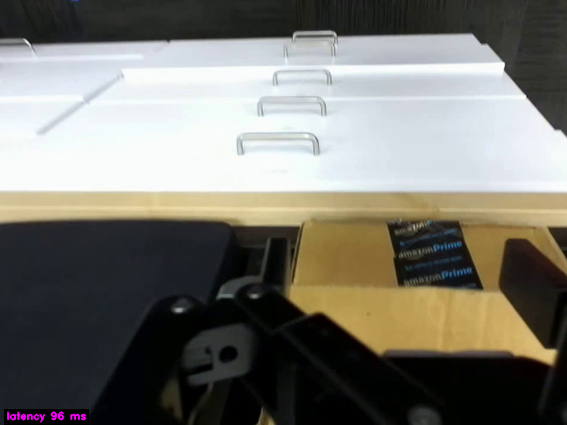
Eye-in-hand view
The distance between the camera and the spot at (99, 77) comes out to 0.951 metres.
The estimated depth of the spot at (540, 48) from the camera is 1.141 metres.
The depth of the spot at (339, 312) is 0.312 metres.
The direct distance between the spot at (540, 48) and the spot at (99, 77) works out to 1.119 metres.
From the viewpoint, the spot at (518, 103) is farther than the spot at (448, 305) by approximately 0.380 metres.
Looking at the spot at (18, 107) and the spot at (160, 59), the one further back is the spot at (160, 59).
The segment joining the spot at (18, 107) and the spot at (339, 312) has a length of 0.786 metres.
